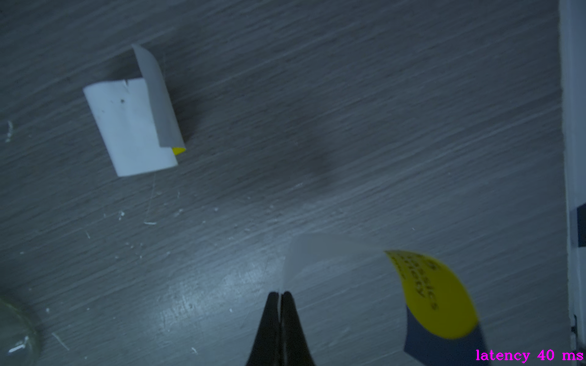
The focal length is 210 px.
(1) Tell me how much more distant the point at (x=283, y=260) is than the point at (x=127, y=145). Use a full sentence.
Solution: The camera's distance to the point at (x=283, y=260) is greater than its distance to the point at (x=127, y=145) by 1.8 inches.
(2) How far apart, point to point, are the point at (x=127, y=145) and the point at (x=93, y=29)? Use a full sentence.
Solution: The Euclidean distance from the point at (x=127, y=145) to the point at (x=93, y=29) measures 2.6 inches.
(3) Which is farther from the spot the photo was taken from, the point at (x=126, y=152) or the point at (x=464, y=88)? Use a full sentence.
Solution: When the point at (x=126, y=152) and the point at (x=464, y=88) are compared by camera distance, the farther is the point at (x=464, y=88).
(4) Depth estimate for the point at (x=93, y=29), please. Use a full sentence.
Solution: From the lens, the point at (x=93, y=29) is about 4.3 inches away.
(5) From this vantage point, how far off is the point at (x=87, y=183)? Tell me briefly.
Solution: The depth at the point at (x=87, y=183) is 4.9 inches.
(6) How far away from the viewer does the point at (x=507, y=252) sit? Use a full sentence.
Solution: The point at (x=507, y=252) has a depth from the camera of 6.2 inches.
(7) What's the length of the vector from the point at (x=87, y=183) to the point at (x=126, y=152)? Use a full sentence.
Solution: distance from the point at (x=87, y=183) to the point at (x=126, y=152) is roughly 2.0 inches
